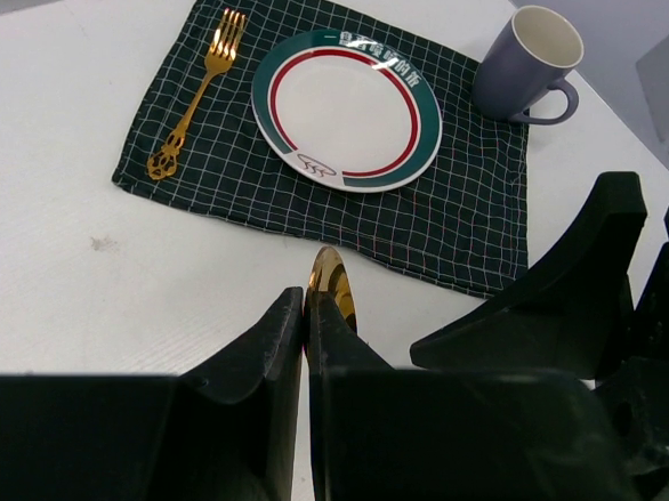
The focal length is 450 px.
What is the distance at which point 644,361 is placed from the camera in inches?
4.04

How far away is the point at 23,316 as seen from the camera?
32.5 cm

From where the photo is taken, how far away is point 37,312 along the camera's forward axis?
0.328 meters

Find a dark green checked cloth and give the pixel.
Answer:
[444,213]

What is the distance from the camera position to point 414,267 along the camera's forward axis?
41.9 cm

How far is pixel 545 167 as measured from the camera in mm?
518

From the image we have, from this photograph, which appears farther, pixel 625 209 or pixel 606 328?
pixel 606 328

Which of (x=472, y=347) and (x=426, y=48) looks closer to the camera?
(x=472, y=347)

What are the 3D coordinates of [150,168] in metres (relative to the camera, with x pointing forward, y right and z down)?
(0.389, -0.163, -0.073)

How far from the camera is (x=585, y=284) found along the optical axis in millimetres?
150

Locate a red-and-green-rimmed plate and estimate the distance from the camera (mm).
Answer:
(345, 107), 467 mm

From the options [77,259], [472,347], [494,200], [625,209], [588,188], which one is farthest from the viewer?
[588,188]

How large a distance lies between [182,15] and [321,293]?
0.451 metres

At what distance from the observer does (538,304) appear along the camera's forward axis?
162 millimetres

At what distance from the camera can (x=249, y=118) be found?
0.432 m

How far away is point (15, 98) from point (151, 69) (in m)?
0.121

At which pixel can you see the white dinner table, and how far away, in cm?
[79, 265], 34.8 cm

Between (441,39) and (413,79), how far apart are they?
4.27 inches

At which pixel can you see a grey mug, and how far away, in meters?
(528, 65), 0.441 meters

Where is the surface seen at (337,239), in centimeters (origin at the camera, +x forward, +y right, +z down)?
(40.5, 0.2, -1.0)

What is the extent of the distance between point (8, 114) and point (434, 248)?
1.317 ft

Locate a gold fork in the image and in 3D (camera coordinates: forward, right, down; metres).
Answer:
[199, 94], at (0.430, -0.132, -0.152)
